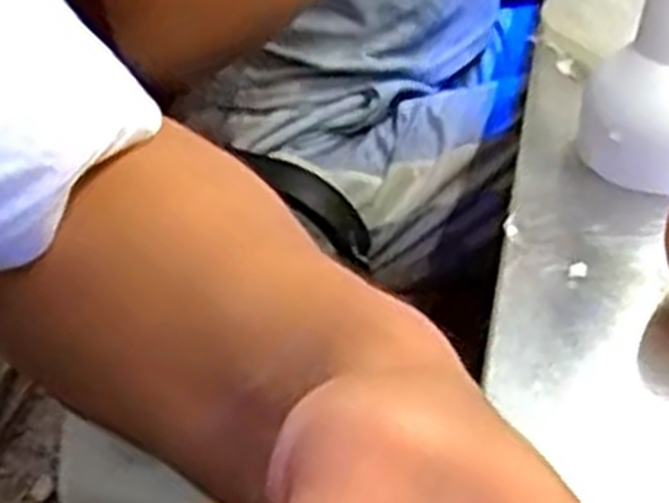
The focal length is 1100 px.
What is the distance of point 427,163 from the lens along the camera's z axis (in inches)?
35.93

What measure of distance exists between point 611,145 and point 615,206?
1.45 inches

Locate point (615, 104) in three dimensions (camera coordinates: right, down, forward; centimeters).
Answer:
(15.1, -7.9, 58.0)

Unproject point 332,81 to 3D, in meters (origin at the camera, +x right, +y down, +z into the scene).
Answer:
(0.000, -0.141, 0.934)

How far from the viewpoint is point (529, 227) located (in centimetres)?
54.9

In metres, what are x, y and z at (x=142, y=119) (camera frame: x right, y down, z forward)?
(-0.061, -0.043, 0.378)

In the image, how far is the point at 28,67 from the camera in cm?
33.9

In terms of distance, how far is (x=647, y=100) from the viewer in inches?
22.37

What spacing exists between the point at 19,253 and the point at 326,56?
0.59m

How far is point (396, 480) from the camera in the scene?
18.3 cm

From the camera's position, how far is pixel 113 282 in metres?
0.36

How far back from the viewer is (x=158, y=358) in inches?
13.01

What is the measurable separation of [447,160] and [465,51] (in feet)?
0.64

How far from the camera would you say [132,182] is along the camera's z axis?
1.230ft

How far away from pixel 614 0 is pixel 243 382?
444mm

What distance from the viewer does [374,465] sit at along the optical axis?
18.4cm

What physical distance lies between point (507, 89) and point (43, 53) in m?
0.66

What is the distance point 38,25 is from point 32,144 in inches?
1.35
